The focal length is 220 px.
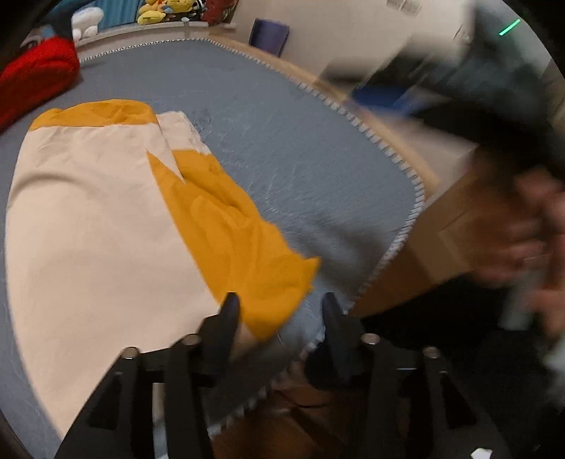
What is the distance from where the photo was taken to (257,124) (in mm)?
459

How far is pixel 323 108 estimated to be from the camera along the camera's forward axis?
25.63 inches

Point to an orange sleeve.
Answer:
(240,240)

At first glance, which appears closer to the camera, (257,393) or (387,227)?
(257,393)

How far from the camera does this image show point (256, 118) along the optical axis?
47.2cm

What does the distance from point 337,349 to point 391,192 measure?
1.694ft

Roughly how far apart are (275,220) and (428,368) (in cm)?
28.7

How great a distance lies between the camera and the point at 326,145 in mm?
507

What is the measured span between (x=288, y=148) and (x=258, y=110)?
0.17 m

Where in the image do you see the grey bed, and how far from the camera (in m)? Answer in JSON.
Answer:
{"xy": [283, 134], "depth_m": 0.468}

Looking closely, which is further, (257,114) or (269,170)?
(257,114)

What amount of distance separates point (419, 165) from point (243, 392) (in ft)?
2.44

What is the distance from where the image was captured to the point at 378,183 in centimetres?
49.8

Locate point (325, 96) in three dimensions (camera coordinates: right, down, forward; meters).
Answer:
(0.170, -0.539, 0.687)

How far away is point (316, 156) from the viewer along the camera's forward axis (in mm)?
464

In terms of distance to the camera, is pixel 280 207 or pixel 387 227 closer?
pixel 280 207

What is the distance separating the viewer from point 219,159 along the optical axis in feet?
1.17

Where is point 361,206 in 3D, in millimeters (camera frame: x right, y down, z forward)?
(166, -67, 423)

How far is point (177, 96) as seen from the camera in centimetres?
43.3
